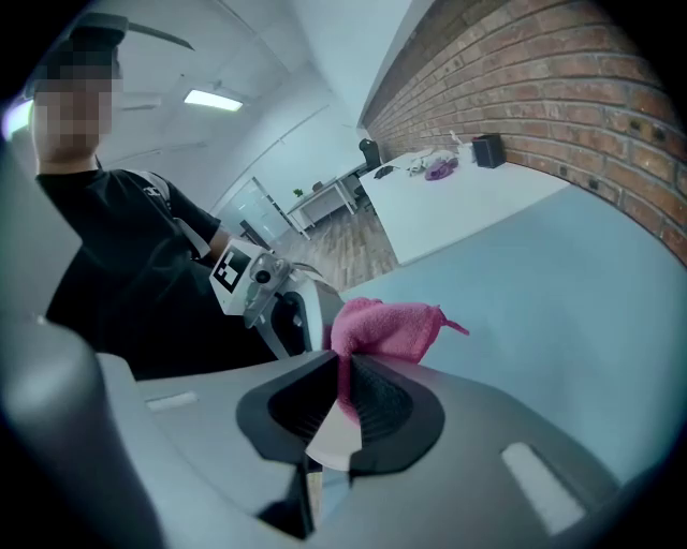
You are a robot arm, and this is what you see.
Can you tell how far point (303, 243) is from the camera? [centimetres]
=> 344.4 centimetres
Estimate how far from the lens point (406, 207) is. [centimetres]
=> 57.7 centimetres
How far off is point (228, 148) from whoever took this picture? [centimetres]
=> 277.6 centimetres
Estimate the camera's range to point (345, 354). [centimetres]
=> 9.8 centimetres
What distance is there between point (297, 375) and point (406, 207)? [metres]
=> 0.641 metres
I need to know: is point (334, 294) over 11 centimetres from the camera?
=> Yes
